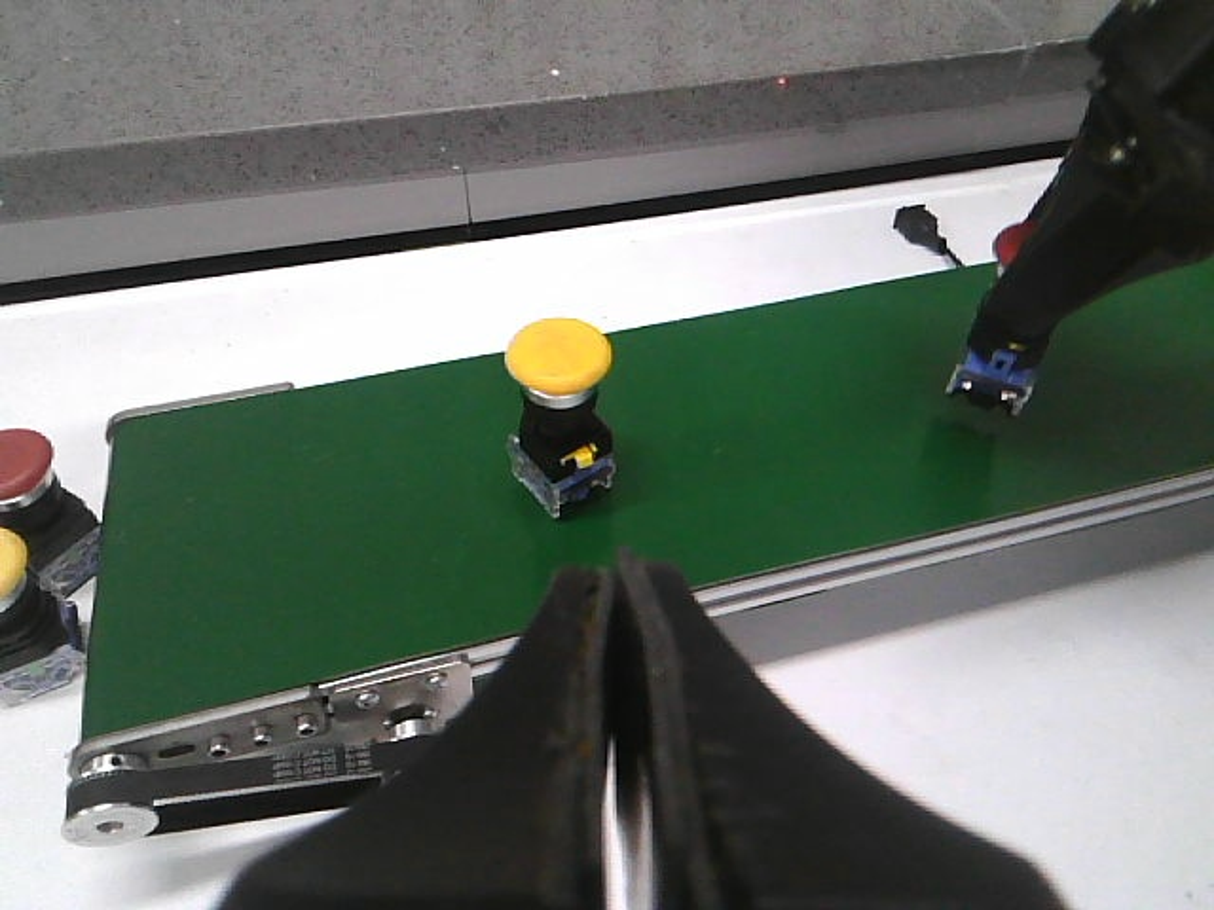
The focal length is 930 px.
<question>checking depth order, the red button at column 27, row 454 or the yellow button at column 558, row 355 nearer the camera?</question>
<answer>The yellow button.</answer>
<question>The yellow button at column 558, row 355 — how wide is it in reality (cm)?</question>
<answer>Around 3.7 centimeters.</answer>
